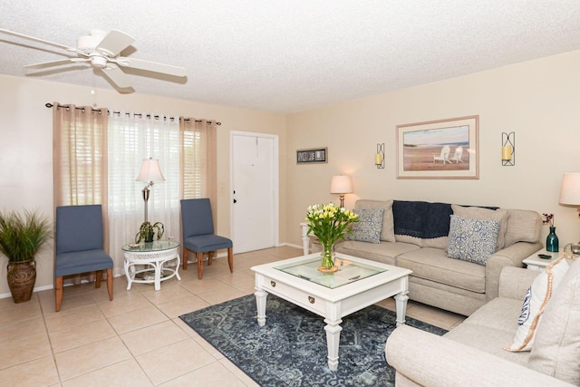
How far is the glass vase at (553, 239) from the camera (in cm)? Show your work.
Edges: (552, 226), (552, 252)
True span ≈ 24.3 cm
Span in pixels = 252 - 226 = 26 px
Focal length ≈ 330 px
Depth = focal length · true span / span in pixels = 330 · 24.3 / 26 = 308.4 cm
